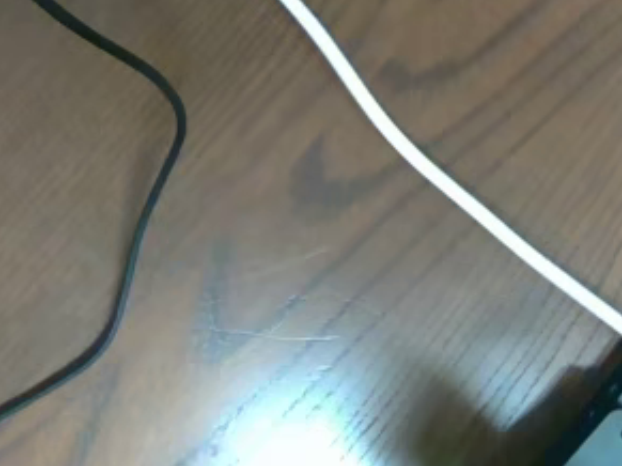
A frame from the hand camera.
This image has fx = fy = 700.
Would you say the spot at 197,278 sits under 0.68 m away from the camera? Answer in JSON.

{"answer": true}

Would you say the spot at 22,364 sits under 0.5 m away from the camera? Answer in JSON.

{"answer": true}

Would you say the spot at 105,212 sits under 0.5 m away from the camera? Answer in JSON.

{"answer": true}

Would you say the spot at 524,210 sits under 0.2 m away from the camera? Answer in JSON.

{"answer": false}

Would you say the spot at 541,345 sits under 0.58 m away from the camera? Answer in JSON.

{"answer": true}

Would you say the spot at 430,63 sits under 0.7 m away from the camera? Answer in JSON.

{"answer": true}

